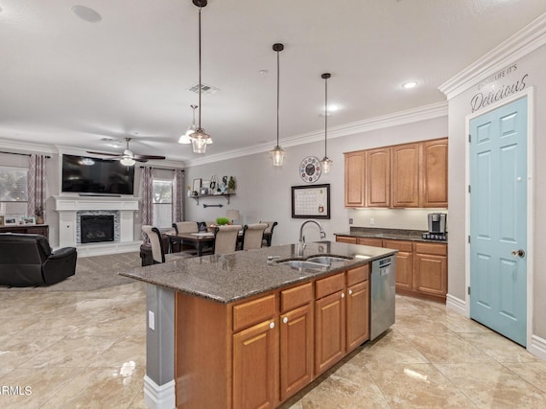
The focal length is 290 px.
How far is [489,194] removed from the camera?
320cm

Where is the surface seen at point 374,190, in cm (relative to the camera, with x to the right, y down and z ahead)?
(171, -24, 493)

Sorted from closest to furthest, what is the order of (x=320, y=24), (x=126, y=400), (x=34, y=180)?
(x=126, y=400)
(x=320, y=24)
(x=34, y=180)

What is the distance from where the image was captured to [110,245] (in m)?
8.17

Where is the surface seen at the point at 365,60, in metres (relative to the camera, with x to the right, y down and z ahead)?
(0.99, -1.54, 3.15)

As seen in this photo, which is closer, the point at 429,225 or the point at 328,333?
the point at 328,333

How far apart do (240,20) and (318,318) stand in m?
2.47

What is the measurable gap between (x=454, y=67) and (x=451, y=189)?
1.47 m

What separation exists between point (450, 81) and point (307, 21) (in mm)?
2235

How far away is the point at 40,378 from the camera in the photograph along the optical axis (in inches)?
91.9

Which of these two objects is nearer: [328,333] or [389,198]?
[328,333]

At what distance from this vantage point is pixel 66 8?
2277mm

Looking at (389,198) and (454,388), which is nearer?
(454,388)

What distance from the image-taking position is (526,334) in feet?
9.10

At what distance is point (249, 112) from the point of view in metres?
4.81

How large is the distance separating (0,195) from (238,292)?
787 cm

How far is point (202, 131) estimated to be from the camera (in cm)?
248

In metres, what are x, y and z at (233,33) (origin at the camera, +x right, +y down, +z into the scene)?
(-0.35, -1.53, 2.62)

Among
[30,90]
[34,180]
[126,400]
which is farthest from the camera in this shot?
[34,180]

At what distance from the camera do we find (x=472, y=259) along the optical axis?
3470 millimetres

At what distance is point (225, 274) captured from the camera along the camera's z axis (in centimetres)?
203

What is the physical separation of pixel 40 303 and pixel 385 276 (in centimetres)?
456

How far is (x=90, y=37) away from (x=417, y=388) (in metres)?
4.04
